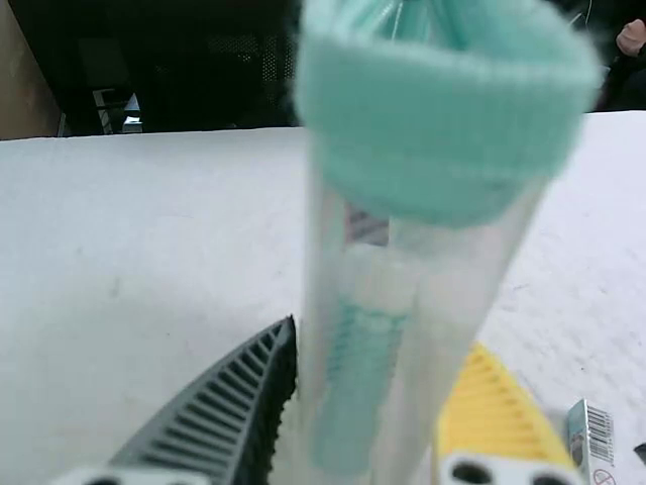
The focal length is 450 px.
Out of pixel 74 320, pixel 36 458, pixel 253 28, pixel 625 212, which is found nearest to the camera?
pixel 36 458

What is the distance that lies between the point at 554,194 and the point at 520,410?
391 millimetres

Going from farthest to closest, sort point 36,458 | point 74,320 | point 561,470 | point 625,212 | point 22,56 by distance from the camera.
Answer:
point 22,56 → point 625,212 → point 74,320 → point 36,458 → point 561,470

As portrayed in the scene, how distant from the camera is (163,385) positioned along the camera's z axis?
25.7 cm

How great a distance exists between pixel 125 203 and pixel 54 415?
0.616 feet

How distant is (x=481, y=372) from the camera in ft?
0.362

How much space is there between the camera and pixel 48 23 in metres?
1.189

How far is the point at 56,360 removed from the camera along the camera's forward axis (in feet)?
0.876

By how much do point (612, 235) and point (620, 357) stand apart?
0.450 feet

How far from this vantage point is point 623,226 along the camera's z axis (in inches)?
15.85

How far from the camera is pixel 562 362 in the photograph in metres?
0.291

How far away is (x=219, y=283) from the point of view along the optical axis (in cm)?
31.8

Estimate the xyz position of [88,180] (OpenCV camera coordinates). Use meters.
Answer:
(-0.208, -0.060, 0.402)

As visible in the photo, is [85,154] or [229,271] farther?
[85,154]

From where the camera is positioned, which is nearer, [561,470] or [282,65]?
[561,470]

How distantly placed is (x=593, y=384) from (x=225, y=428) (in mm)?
271

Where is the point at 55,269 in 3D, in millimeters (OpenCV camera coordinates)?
(-190, 14, 322)

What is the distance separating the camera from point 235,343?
281 millimetres

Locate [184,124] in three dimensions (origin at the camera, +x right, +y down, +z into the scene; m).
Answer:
(-0.205, -0.179, 0.662)

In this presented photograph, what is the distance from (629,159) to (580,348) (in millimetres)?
295

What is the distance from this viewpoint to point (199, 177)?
413 mm

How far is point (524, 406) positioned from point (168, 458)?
0.072 meters

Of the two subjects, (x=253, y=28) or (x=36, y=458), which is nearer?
(x=36, y=458)
